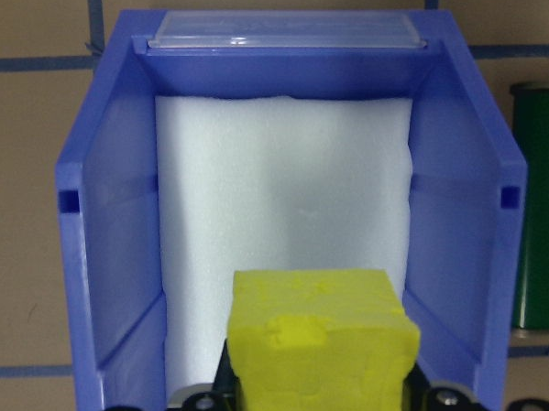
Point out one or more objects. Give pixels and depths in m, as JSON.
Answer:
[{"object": "block", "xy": [323, 340], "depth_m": 0.127}]

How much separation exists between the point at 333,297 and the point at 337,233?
163 millimetres

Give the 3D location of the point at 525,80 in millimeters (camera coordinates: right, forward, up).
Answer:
(187, 314, 94)

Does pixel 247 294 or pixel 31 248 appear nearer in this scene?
pixel 247 294

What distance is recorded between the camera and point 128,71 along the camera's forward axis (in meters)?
0.251

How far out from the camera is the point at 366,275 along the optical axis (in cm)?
16.1

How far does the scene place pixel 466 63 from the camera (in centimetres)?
23.9

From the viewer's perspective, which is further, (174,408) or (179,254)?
(179,254)

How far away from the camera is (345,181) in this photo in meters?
0.301

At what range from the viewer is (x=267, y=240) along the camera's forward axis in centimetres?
30.7

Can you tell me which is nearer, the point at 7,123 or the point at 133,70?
the point at 133,70

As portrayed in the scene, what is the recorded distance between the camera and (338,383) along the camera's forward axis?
130 millimetres

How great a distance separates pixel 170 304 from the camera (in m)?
0.315

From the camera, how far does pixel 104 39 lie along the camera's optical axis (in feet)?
1.023

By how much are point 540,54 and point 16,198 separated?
16.70 inches

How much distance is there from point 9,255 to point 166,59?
0.224 metres

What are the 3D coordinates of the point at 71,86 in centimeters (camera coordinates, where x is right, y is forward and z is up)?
(-15.1, 31.9, 8.9)

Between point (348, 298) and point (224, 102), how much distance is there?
0.633 feet
